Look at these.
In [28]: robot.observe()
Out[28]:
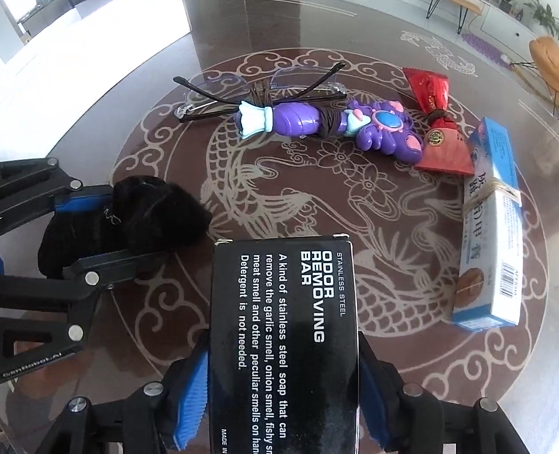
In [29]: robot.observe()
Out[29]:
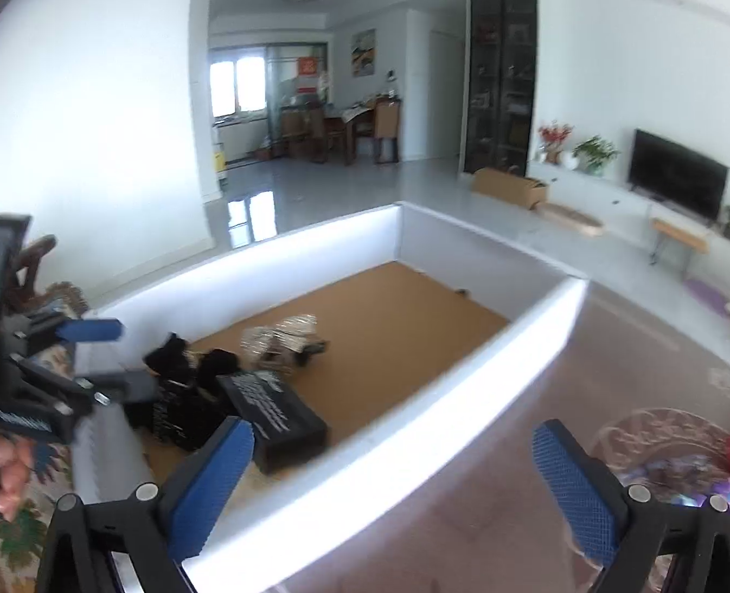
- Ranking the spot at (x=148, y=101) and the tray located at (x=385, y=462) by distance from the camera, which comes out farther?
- the spot at (x=148, y=101)
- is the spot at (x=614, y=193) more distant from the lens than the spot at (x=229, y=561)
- yes
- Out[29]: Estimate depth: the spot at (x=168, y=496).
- 6.1 centimetres
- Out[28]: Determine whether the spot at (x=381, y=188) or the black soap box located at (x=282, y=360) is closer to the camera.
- the black soap box located at (x=282, y=360)
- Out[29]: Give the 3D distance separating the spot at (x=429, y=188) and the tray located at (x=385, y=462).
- 318.1 centimetres
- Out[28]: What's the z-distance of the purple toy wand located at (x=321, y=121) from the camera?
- 16.1 centimetres
